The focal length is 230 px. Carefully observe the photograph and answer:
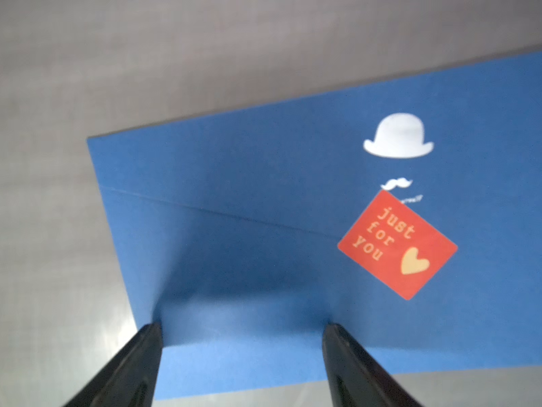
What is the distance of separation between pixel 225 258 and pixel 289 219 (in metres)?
0.028

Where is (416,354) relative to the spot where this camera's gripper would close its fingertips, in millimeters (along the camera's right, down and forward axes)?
(68, 7, 6)

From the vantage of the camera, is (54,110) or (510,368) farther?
(510,368)

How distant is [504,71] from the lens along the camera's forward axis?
0.273 ft

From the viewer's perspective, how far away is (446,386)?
0.341ft

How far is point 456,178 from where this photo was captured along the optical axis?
0.087 m

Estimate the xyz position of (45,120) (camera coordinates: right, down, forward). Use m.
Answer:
(-0.083, -0.028, 0.075)

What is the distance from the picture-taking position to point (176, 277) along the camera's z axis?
8.7 centimetres

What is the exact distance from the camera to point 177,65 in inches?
2.97

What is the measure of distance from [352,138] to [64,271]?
0.123 m

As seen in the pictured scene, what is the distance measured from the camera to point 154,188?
0.264ft

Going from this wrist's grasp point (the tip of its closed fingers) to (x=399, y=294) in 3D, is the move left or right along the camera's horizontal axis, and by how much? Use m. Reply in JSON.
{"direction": "right", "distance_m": 0.059}

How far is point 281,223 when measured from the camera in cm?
8.7

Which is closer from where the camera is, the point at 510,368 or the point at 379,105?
the point at 379,105

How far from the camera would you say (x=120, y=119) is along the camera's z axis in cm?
7.7

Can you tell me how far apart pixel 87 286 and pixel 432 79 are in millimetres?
148

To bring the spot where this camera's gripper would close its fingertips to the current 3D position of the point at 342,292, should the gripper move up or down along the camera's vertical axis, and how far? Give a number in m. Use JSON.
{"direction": "up", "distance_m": 0.018}

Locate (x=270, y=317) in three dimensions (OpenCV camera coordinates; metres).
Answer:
(-0.001, 0.043, 0.093)

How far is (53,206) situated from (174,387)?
8.7 centimetres

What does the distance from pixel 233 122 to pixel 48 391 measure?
0.464 ft

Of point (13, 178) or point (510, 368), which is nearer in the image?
point (13, 178)

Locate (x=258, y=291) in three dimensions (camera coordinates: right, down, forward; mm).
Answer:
(-5, 33, 90)

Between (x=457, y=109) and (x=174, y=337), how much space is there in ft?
0.433

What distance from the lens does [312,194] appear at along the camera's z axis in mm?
86

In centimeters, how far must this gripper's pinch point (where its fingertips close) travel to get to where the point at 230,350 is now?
1.1
